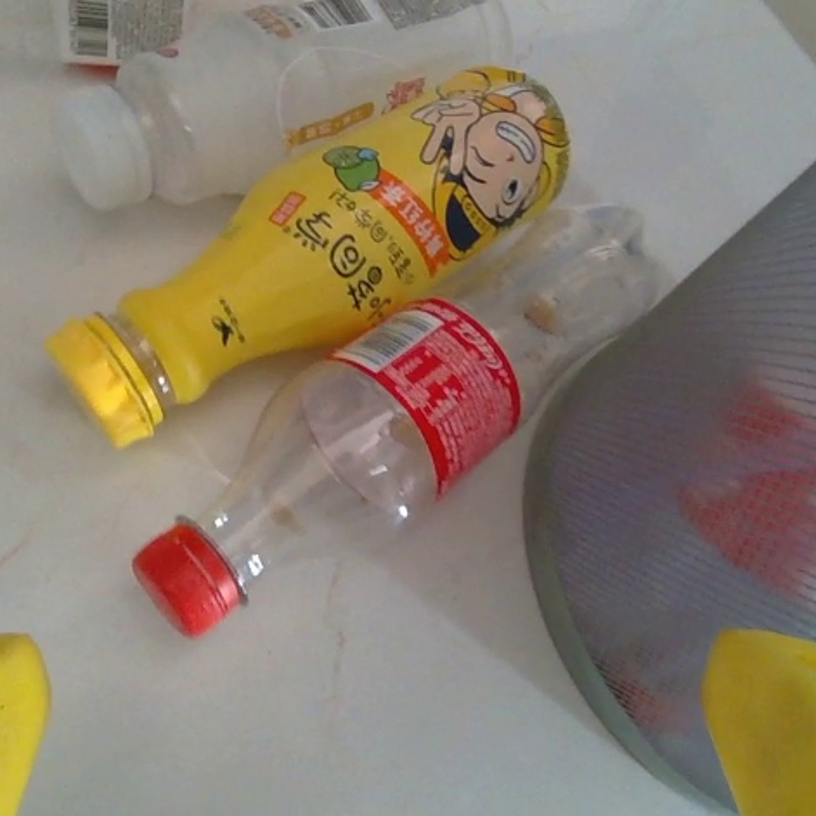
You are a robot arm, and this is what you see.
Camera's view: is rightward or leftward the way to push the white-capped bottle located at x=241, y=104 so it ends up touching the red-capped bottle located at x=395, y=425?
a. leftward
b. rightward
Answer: b. rightward
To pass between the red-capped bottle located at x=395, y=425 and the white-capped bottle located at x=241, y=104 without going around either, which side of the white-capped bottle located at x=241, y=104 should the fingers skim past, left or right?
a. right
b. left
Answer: a. right
